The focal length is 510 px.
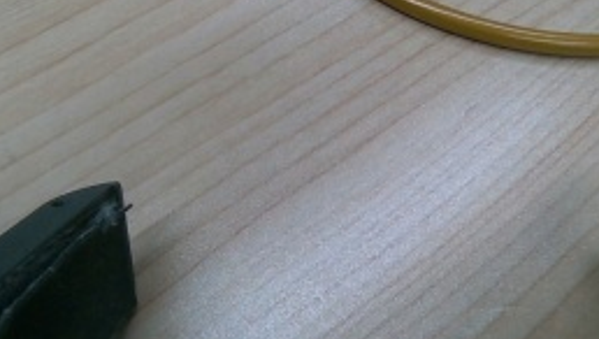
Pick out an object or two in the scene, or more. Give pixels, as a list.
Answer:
- base ring (551, 38)

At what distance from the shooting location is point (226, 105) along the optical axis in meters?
0.127

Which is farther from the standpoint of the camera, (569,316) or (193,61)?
(193,61)

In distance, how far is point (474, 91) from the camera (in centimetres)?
12.5

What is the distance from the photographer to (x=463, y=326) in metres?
0.100

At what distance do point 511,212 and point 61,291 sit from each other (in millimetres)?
90

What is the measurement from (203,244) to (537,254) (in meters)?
0.072

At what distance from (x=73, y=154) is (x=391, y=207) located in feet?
0.250

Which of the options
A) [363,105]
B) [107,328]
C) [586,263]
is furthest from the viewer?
[363,105]

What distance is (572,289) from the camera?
102 mm

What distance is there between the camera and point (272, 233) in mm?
111

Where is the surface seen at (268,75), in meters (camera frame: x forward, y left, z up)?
(0.130, 0.008, 0.024)

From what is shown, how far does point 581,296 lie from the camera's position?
0.101 m

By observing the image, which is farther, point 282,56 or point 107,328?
point 282,56

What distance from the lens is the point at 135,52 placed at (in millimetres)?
136

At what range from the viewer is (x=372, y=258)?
10.7 cm

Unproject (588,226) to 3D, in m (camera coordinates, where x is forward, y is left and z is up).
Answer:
(0.108, -0.064, -0.013)

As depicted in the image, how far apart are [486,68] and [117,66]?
9.6 centimetres
